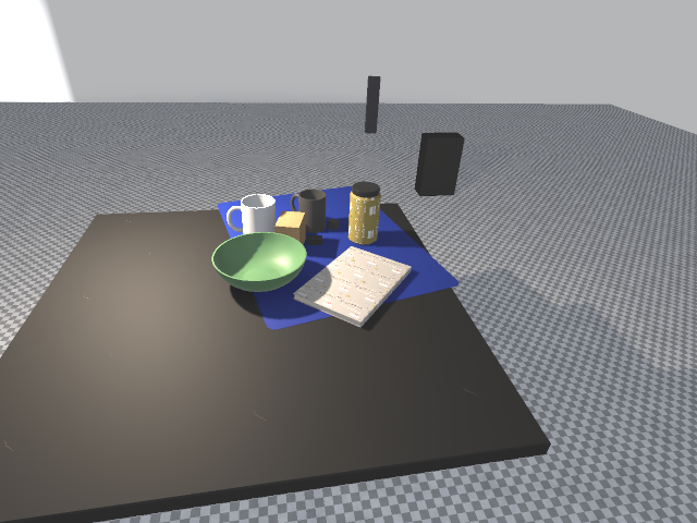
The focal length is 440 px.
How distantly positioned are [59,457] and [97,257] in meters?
0.53

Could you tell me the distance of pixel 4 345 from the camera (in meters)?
1.64

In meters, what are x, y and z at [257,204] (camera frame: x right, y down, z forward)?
(-0.228, -0.143, 1.092)

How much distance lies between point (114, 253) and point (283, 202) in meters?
0.47

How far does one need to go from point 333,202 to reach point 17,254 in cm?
182.8

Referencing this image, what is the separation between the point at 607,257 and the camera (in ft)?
7.87

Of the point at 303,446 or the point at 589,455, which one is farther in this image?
the point at 589,455

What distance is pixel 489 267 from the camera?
2259 millimetres

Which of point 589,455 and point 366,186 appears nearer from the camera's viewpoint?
point 366,186

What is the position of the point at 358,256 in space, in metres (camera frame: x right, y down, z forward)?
(0.024, -0.011, 1.022)

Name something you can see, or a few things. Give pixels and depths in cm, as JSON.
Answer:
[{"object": "book", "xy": [353, 286], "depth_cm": 92.1}, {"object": "mug", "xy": [255, 216], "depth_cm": 102.4}, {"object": "jar", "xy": [364, 213], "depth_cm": 104.1}, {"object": "bowl", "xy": [259, 260], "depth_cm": 99.6}]

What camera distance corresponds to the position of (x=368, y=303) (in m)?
0.87

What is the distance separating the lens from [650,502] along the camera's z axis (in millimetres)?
1240

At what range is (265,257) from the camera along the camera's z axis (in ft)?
3.28

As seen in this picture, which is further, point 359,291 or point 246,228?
point 246,228

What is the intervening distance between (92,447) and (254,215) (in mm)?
574

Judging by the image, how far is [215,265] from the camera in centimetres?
87.9

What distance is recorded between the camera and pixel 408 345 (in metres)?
0.80
